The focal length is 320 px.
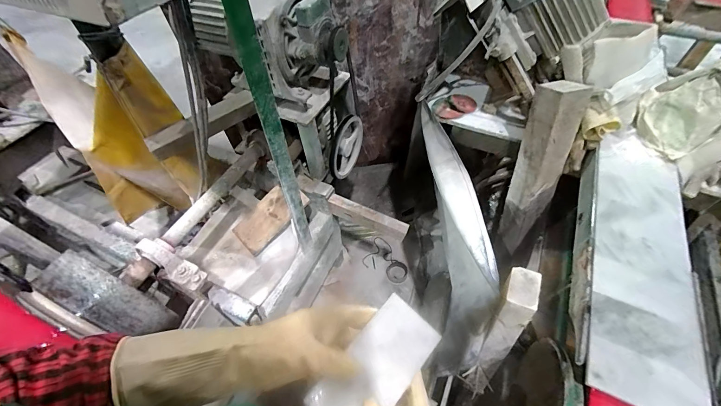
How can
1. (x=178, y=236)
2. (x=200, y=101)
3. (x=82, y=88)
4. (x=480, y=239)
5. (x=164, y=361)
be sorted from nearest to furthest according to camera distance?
1. (x=164, y=361)
2. (x=200, y=101)
3. (x=480, y=239)
4. (x=178, y=236)
5. (x=82, y=88)

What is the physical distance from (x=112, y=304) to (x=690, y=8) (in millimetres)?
2416

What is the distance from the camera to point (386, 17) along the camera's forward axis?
107.5 cm

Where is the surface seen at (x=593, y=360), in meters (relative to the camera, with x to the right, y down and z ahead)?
(0.338, 0.229, 0.458)

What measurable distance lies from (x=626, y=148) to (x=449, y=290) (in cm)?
64.9

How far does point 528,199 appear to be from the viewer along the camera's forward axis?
2.693 feet

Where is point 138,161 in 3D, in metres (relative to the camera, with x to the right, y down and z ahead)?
(-0.630, -0.118, 0.893)

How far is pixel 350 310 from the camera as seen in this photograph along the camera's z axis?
37.3cm

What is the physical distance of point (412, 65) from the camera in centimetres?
124.2

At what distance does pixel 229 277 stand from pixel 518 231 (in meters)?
0.847

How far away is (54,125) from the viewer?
952mm

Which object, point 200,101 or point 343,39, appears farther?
point 343,39

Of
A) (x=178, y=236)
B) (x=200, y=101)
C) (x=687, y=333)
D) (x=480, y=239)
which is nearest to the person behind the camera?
(x=687, y=333)

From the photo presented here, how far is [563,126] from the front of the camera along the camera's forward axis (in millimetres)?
711

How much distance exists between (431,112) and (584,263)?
522 millimetres

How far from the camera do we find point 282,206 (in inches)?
39.69

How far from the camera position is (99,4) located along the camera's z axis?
1.019 ft

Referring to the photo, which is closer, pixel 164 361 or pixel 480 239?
pixel 164 361

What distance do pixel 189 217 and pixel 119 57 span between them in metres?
0.369

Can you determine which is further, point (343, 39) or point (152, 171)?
point (152, 171)

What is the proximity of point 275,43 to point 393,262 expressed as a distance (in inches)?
38.46

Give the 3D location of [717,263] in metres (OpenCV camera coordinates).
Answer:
(1.311, 0.223, 1.159)

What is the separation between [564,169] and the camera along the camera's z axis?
78.3cm
